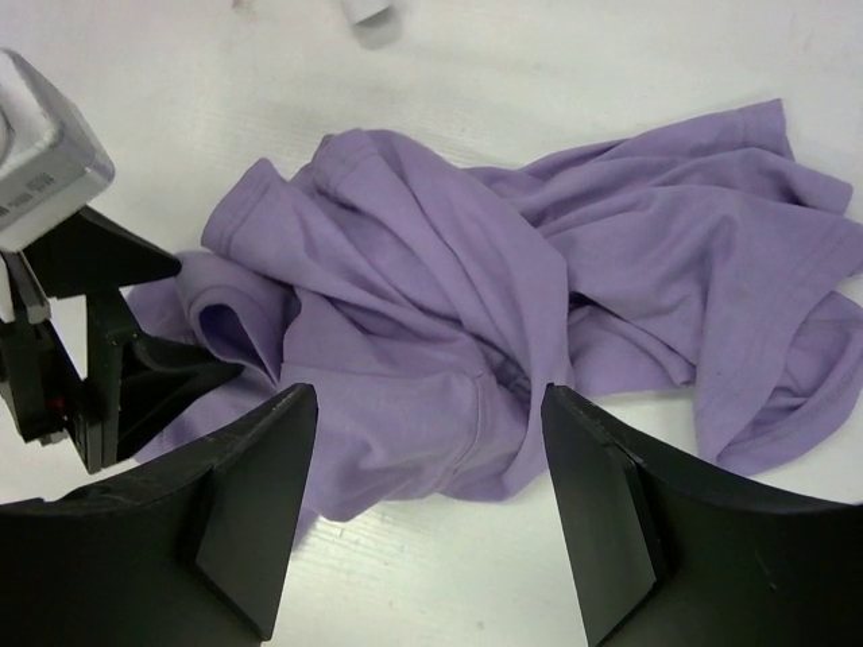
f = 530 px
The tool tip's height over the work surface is 0.174 m.
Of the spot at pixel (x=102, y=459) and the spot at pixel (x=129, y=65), the spot at pixel (x=102, y=459) is higher.
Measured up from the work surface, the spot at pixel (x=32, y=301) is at 0.166 m.
